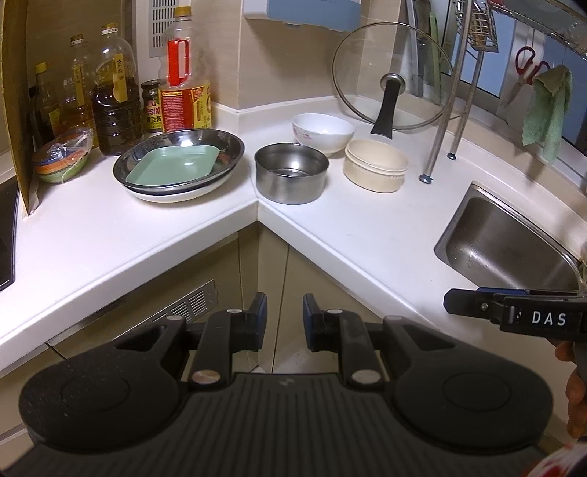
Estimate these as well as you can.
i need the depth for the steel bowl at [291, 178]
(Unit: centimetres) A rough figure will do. 37
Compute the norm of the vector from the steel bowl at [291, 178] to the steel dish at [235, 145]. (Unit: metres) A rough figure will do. 0.13
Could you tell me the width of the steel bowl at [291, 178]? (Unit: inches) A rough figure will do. 4
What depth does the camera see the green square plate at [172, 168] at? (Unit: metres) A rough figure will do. 0.43
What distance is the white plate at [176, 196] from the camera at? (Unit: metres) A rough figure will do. 0.35
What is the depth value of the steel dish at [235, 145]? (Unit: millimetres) 436
